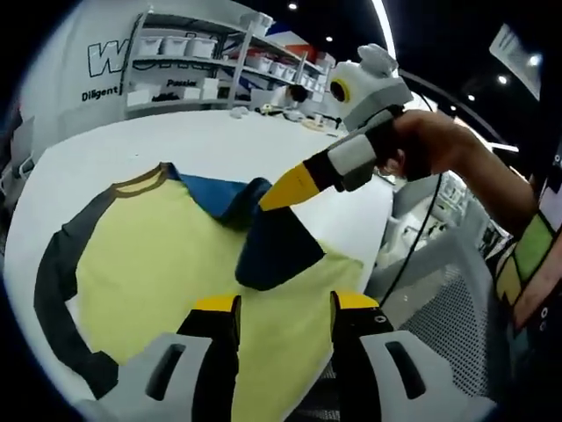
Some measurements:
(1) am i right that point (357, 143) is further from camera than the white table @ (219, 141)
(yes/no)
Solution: no
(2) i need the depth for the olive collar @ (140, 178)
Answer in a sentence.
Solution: It's roughly 0.295 m from the lens.
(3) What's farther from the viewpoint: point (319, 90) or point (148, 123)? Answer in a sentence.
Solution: Point (319, 90) is the farther one.
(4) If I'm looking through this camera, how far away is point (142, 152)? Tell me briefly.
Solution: Approximately 0.388 m.
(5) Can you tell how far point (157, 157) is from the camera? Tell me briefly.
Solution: Close to 0.385 m.
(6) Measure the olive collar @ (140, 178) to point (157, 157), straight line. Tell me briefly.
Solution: Close to 0.119 m.
